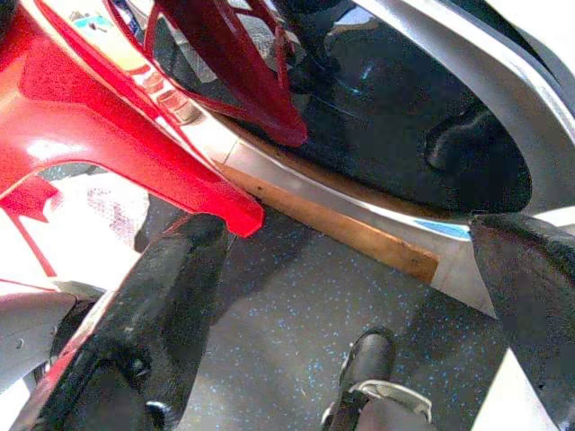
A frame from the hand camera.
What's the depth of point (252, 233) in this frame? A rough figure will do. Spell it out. six hundred fifty-seven millimetres
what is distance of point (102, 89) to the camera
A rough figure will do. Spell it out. three hundred twelve millimetres
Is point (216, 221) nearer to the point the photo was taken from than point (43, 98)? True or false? true
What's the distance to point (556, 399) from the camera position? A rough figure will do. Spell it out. sixty-nine millimetres
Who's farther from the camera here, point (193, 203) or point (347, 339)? point (347, 339)
